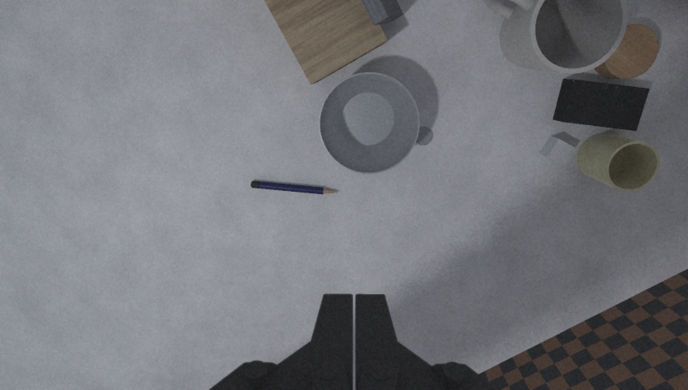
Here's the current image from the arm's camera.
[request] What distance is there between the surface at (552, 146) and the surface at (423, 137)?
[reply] about 13 cm
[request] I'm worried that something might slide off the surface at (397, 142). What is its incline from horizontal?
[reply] about 63°
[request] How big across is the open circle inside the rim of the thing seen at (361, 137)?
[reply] about 9 cm
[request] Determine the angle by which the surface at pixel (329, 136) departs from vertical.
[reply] about 20°
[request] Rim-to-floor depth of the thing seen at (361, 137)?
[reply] about 5 cm
